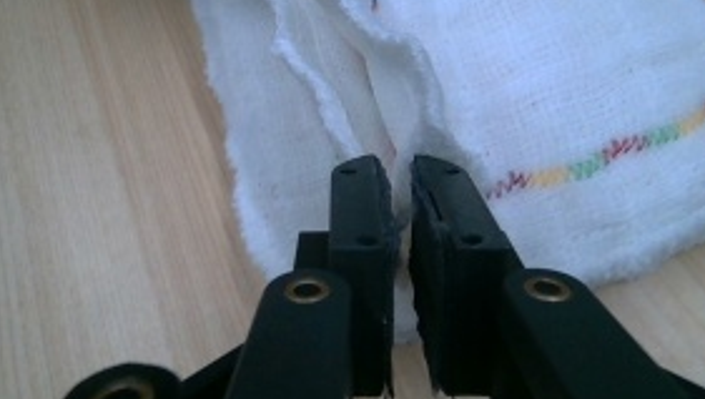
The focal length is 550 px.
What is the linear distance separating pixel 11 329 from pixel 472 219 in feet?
0.387

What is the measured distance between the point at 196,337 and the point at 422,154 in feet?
0.243

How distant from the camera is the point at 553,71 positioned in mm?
143

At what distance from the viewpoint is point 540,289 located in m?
0.071

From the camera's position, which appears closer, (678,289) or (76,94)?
(678,289)

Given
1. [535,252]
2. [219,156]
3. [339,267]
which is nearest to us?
[339,267]

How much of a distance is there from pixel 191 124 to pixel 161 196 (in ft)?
0.081

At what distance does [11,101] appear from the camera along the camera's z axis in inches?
6.43

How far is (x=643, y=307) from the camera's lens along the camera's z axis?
142 mm

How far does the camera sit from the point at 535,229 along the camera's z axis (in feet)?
0.438

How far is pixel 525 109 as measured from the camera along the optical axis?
14.0 cm

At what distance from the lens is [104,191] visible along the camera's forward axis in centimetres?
15.1

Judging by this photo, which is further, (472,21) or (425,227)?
(472,21)

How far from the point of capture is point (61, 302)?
138 millimetres

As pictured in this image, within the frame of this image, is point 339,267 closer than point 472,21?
Yes

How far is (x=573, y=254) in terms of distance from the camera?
133mm

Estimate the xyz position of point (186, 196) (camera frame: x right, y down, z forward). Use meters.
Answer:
(-0.046, -0.001, 0.151)

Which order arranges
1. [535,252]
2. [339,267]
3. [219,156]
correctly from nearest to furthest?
[339,267] < [535,252] < [219,156]

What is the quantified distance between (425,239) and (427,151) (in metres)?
0.023

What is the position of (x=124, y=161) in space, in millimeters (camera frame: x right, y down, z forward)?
(-65, -11, 155)

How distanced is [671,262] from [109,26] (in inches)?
7.29

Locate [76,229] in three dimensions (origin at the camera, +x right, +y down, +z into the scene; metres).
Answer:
(-0.074, 0.008, 0.146)
